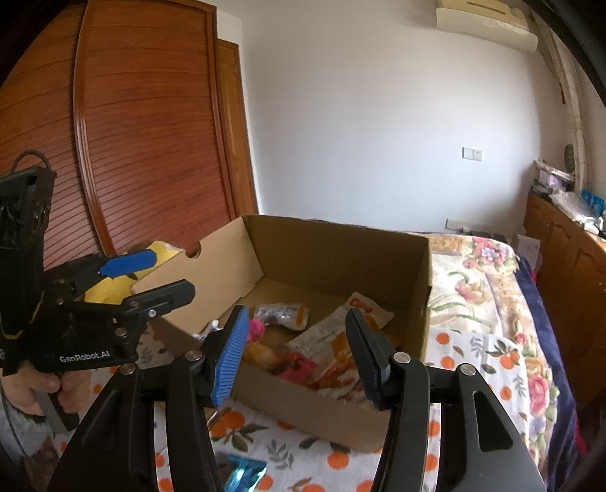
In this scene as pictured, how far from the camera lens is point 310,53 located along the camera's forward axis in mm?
1439

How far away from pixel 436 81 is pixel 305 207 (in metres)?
1.646

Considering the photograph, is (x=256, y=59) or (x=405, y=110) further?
(x=256, y=59)

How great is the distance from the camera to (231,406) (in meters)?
0.215

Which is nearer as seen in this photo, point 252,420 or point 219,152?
point 252,420

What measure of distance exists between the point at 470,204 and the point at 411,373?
2007mm

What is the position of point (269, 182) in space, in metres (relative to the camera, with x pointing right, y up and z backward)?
(-0.281, 0.673, -2.238)

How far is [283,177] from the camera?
214.6 cm

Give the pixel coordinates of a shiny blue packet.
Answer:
[242, 473]

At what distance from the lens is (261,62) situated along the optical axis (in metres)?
1.630

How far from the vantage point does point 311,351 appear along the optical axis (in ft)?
0.865

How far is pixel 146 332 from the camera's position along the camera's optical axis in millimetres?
321

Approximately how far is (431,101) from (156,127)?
1.777 meters

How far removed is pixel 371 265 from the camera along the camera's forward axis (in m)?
0.319

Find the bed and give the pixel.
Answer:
(492, 340)

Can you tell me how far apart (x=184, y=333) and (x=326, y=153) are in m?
1.942

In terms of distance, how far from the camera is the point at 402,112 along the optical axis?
1.419m

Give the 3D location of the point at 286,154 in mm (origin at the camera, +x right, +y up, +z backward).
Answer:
(-100, 879, -2014)

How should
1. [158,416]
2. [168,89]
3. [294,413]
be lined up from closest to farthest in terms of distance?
[294,413]
[158,416]
[168,89]
